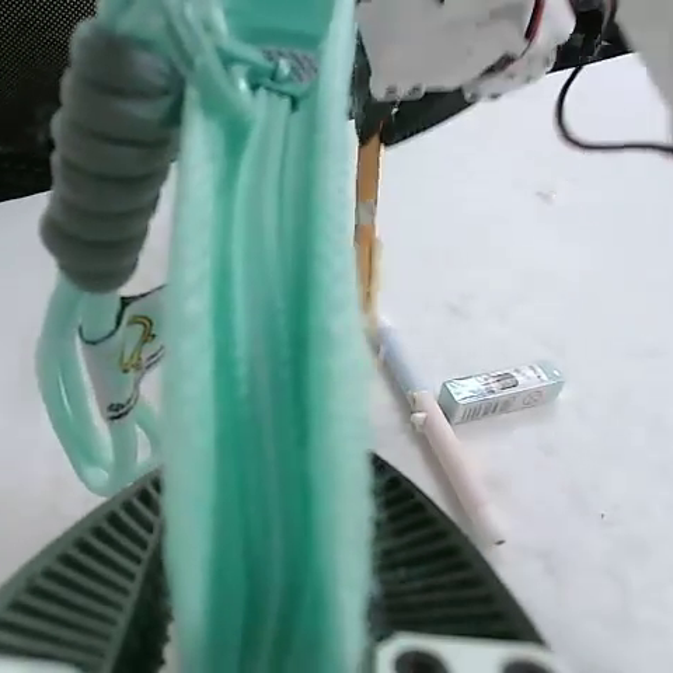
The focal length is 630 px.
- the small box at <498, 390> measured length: 6.0 centimetres
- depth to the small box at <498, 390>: 30.7 centimetres
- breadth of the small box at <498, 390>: 2.1 centimetres
